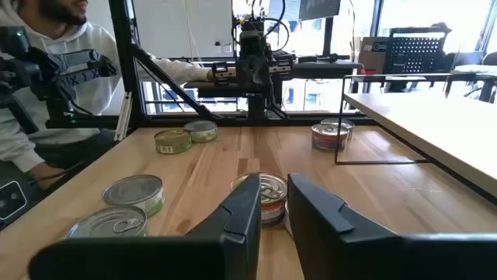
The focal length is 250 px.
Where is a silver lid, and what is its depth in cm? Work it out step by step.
Location: (203, 125)
Edges: (184, 126), (216, 126)
Span in the image = 216 - 184 = 32 px
Physical span ≈ 8.4 cm
Distance from the camera = focal length · physical span / span in the image = 250 · 8.4 / 32 = 65.6 cm
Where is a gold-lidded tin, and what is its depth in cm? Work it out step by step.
Location: (173, 139)
Edges: (155, 142), (191, 140)
Span in the image = √((191 - 155)² + (142 - 140)²) = 36 px
Physical span ≈ 8.0 cm
Distance from the camera = focal length · physical span / span in the image = 250 · 8.0 / 36 = 55.6 cm
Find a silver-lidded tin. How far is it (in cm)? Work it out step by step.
Location: (119, 221)
Edges: (79, 222), (146, 221)
Span in the image = √((146 - 79)² + (222 - 221)²) = 67 px
Physical span ≈ 8.4 cm
Distance from the camera = focal length · physical span / span in the image = 250 · 8.4 / 67 = 31.3 cm
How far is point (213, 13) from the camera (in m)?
1.14
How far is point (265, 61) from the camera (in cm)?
53.5
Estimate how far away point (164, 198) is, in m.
0.41
